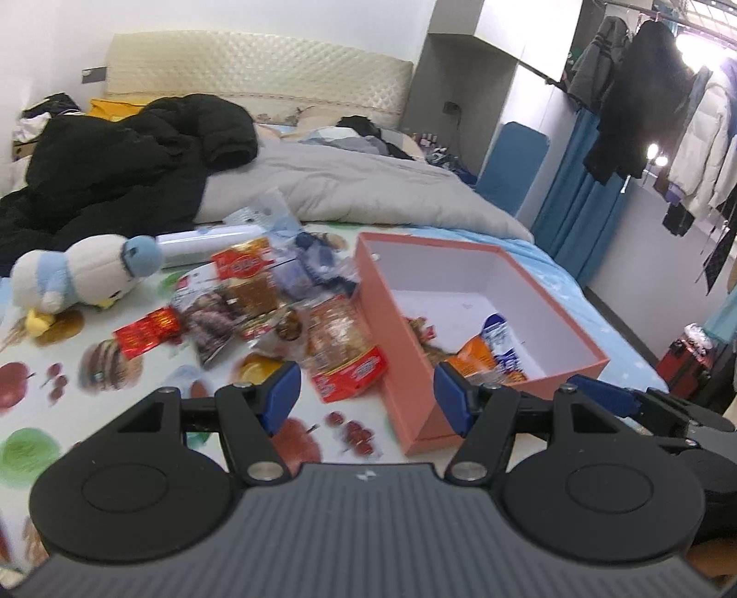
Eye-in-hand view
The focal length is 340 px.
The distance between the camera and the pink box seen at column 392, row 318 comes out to 43 centimetres.
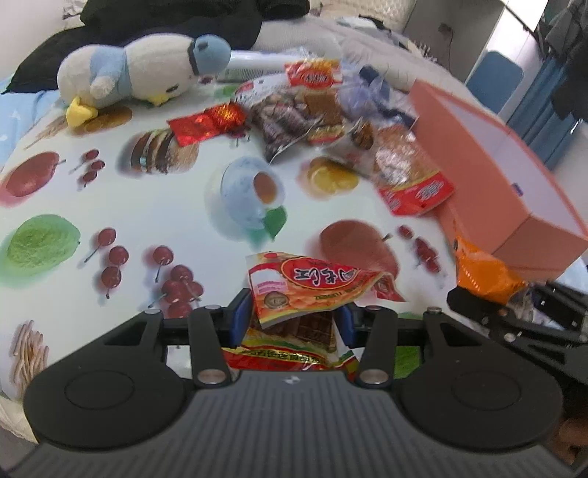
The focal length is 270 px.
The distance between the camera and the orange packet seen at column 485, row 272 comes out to 15 centimetres.
